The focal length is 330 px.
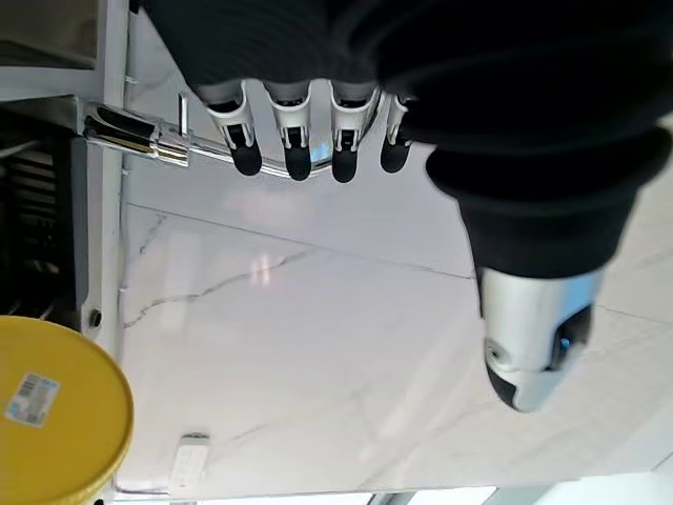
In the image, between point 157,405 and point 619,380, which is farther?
point 619,380

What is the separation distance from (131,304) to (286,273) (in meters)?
0.277

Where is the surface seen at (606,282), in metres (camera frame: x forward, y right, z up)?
(0.818, 0.645, -0.024)

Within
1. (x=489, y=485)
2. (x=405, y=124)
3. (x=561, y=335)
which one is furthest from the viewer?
(x=489, y=485)

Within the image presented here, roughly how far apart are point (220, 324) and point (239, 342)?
58 millimetres

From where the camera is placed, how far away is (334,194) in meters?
0.581

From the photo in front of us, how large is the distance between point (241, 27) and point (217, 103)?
6.5cm

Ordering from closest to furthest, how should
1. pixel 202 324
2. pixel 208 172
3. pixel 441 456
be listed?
pixel 208 172 < pixel 202 324 < pixel 441 456

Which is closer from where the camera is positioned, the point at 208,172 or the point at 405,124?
the point at 405,124

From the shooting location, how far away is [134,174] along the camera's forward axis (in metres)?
0.495

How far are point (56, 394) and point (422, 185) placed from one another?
577mm

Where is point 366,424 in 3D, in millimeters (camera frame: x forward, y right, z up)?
(893, 58, -411)

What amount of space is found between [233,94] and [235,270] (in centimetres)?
52.0

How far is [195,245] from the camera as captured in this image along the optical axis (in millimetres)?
567

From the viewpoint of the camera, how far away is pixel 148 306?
23.57 inches

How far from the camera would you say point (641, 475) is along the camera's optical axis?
1.338m

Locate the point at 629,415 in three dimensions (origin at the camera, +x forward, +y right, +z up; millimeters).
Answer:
(1194, 1029, -516)

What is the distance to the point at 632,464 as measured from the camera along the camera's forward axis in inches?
55.81

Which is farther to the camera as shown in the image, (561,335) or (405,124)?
(561,335)

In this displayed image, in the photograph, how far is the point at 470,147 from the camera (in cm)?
6.1

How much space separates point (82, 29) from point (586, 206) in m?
0.465

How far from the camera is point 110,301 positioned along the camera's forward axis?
0.553 m

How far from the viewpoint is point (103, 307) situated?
1.733 ft
